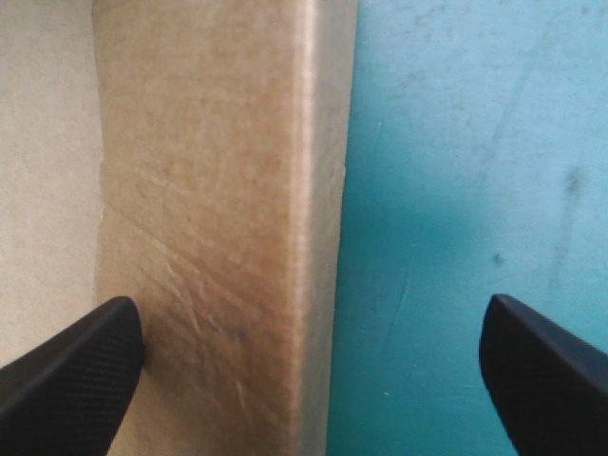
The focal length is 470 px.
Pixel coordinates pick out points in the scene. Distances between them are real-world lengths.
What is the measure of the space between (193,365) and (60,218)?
0.399 feet

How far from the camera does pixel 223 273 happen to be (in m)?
0.10

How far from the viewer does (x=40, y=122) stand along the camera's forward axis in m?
0.19

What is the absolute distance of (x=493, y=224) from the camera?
17.5cm

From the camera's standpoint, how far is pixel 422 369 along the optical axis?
0.19m

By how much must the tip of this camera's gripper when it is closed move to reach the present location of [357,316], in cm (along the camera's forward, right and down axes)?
(6.8, 2.1, 1.3)

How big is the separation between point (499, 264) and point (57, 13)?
195 millimetres

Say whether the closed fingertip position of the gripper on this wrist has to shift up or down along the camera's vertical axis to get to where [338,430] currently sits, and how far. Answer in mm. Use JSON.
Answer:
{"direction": "down", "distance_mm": 64}

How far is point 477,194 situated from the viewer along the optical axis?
0.17 metres

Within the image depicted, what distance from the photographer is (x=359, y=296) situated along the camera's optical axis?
18.8 centimetres

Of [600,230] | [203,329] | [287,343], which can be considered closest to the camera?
[287,343]

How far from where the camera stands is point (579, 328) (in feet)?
0.58

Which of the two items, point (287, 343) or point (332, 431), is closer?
point (287, 343)

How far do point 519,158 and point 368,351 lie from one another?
3.74 inches

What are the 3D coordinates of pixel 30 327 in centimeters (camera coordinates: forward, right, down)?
(21.3, -12.2, 5.5)

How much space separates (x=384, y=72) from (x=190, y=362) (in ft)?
0.39

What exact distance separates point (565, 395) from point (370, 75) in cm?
12.1

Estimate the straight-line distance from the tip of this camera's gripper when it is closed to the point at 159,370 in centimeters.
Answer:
4.2

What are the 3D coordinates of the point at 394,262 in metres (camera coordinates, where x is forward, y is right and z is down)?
(0.184, 0.036, 0.022)

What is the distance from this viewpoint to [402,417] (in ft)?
0.64

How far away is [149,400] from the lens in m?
0.13

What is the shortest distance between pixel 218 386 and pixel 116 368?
2.4cm

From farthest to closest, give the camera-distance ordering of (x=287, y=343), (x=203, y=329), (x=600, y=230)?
(x=600, y=230)
(x=203, y=329)
(x=287, y=343)

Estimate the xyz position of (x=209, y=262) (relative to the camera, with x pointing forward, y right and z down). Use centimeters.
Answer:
(10.4, -2.1, 1.3)

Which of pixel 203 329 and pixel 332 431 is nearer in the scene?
pixel 203 329

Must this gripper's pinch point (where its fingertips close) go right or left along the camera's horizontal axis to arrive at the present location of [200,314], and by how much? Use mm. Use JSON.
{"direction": "left", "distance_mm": 25}

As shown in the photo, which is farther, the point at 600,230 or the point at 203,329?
the point at 600,230
